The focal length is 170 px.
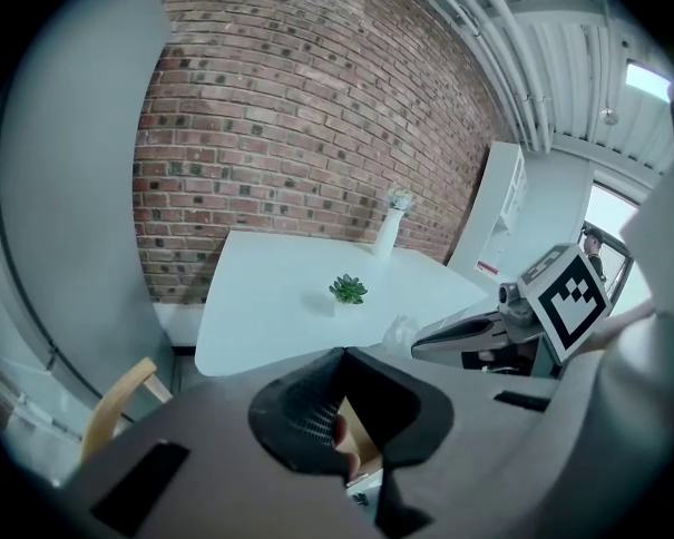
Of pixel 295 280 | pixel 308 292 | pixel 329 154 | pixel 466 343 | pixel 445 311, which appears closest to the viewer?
pixel 466 343

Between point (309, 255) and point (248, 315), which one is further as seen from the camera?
point (309, 255)

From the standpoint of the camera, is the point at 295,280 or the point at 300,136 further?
the point at 300,136

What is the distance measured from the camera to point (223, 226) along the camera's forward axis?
61.6cm

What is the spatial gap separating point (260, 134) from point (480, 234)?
173.4cm

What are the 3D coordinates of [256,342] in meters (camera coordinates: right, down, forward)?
(-0.128, 0.117, 0.243)

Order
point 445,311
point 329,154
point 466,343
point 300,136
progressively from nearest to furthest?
1. point 466,343
2. point 445,311
3. point 300,136
4. point 329,154

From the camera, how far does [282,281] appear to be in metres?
0.42

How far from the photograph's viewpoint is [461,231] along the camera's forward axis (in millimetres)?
1447

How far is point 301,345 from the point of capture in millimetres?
263

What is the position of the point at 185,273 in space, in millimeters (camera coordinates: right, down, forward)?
(-690, 21, 622)

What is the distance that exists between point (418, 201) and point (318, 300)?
1002 mm

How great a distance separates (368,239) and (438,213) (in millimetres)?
684

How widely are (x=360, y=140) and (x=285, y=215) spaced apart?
0.50m

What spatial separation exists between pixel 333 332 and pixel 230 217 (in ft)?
2.05

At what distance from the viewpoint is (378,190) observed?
2.783ft

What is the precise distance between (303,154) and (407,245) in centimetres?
91.0

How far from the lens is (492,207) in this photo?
3.561ft

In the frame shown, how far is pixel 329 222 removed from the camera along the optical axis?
0.82m

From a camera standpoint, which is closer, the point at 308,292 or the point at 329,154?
the point at 308,292

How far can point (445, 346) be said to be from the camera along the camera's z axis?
140mm

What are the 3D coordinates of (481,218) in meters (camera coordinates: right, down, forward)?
(1.287, -0.449, 1.180)

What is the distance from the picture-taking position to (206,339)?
215 millimetres
